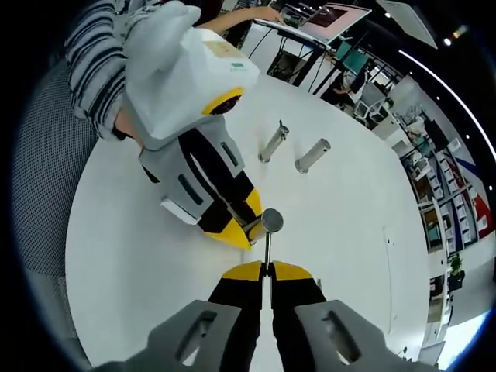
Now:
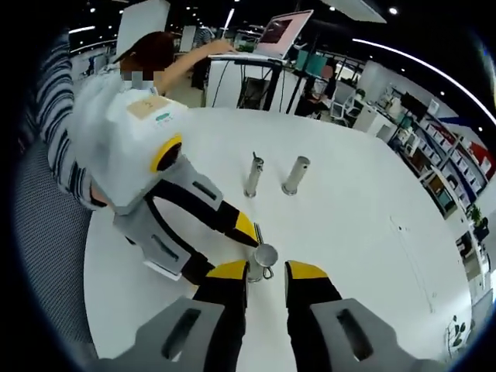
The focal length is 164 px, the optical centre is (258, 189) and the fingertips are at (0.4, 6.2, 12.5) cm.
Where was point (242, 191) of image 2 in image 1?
[257, 153]
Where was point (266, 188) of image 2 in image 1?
[280, 159]
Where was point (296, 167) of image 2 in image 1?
[316, 147]
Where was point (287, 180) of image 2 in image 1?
[303, 158]
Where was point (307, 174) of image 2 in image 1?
[322, 158]
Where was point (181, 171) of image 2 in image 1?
[215, 126]
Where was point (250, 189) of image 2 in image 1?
[266, 154]
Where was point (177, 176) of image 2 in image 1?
[210, 129]
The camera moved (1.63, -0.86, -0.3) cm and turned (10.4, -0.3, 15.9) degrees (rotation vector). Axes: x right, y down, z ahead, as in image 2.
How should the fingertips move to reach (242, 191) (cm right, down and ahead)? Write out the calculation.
In image 1: (257, 153)
Lens distortion: too large to triangulate
Estimated depth ~ 24.8 cm
Right of the camera ~ -2.3 cm
Down from the camera ~ 0.2 cm
Offset = (right, down, depth) - fingertips = (-2.3, 0.2, 24.8) - (0.4, 6.2, 12.5) = (-2.7, -6.0, 12.3) cm
Between the fingers? no
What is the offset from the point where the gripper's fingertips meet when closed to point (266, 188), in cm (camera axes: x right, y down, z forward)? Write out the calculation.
In image 1: (280, 159)
Lens distortion: small
Without the rotation = (280, 159) rotated by (-10.4, 0.3, -15.9) degrees = (276, 184)
Shift in x = 276 - 266 = 10 px
Pixels from centre = 276 - 258 = 18 px
Depth = (focal length * move right - pixels from centre * move ahead) / shift = (164 * 1.63 - 18 * (-0.3)) / 10 = (267.32 - (-5.4)) / 10 = 272.72 / 10 = 27.3 cm
Right of the camera = (x - centre x) * depth / focal length = (266 - 258) * 27.3 / 164 = 1.3 cm
Down from the camera = (y - centre y) * depth / focal length = (188 - 189) * 27.3 / 164 = -0.2 cm
Offset = (right, down, depth) - fingertips = (1.3, -0.2, 27.3) - (0.4, 6.2, 12.5) = (0.9, -6.4, 14.8) cm
Between the fingers? no
